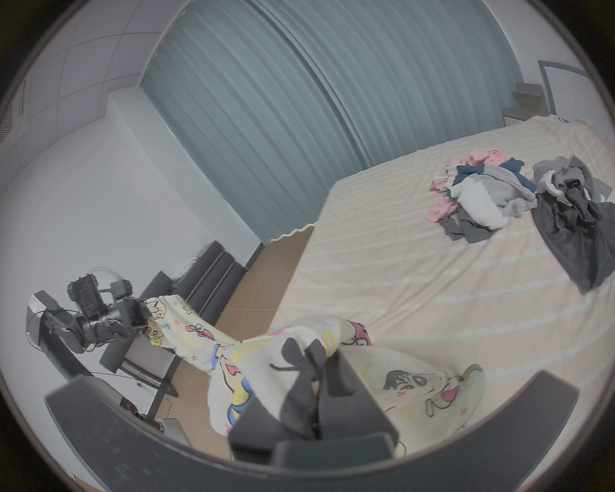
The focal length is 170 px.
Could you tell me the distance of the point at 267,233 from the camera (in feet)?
7.086

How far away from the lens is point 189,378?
1046mm

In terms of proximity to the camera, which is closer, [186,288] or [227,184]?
[186,288]

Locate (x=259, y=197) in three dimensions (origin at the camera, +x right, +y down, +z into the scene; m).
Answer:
(-0.545, -0.549, 1.807)

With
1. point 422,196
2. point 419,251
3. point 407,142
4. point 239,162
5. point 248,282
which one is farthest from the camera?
point 248,282

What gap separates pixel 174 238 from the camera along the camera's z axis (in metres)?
1.611

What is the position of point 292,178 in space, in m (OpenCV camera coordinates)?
(-0.152, -0.670, 1.576)

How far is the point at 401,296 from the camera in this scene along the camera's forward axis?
0.341 meters

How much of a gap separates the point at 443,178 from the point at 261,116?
145.5cm

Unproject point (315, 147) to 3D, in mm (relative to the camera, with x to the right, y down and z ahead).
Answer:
(67, -848, 1306)

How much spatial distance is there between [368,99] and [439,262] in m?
1.265

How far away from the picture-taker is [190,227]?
171.4 centimetres

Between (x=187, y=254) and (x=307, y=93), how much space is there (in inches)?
80.30

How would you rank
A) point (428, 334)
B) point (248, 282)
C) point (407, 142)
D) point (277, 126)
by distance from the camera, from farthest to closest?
point (248, 282) → point (277, 126) → point (407, 142) → point (428, 334)

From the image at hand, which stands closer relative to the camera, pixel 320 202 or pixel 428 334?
pixel 428 334

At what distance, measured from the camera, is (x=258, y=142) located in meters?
1.377

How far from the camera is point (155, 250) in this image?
1.405m

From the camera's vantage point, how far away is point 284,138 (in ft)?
4.298

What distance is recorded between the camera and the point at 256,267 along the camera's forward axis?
1.954 meters

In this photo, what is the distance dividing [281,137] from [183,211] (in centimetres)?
130.7

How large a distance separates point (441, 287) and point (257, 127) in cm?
169.8

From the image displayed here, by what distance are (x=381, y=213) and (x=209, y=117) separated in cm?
183.0
